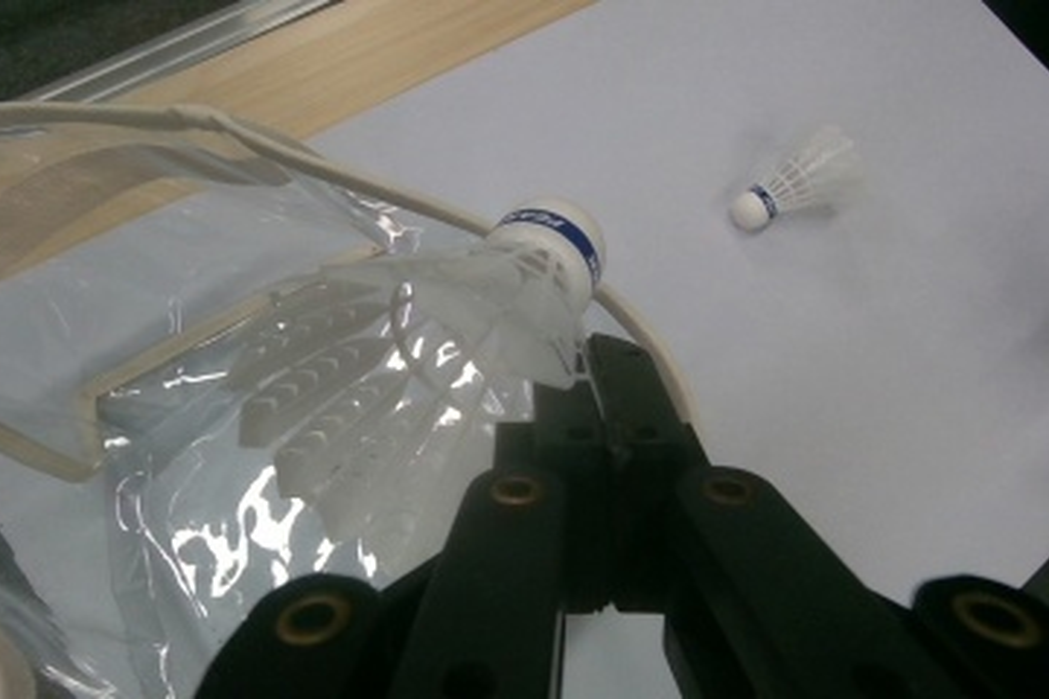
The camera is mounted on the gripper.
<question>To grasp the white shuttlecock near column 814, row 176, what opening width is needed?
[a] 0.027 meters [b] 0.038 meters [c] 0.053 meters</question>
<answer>[b] 0.038 meters</answer>
